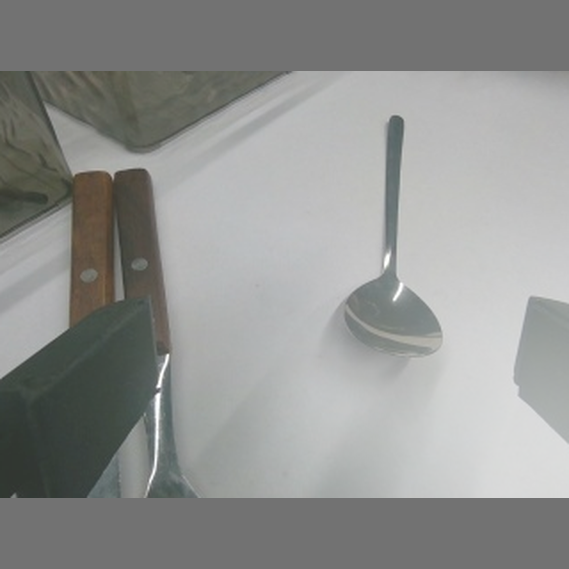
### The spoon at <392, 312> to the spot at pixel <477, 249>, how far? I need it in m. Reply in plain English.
That's roughly 0.07 m.

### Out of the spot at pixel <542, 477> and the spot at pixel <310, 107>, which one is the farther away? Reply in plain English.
The spot at pixel <310, 107> is more distant.

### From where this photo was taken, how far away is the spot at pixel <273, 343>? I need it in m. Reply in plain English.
Close to 0.15 m.

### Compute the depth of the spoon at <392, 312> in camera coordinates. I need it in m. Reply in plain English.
About 0.15 m.

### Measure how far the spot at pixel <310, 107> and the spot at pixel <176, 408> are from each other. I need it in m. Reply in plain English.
Straight line: 0.21 m.

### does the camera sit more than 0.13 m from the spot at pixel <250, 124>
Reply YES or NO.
YES.

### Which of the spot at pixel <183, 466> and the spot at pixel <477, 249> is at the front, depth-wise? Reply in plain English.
the spot at pixel <183, 466>

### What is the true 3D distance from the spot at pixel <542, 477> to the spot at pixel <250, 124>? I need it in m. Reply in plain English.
I'd say 0.22 m.

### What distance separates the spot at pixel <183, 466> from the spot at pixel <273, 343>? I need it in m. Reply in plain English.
Straight line: 0.05 m.

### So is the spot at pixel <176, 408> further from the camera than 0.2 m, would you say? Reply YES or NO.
NO.

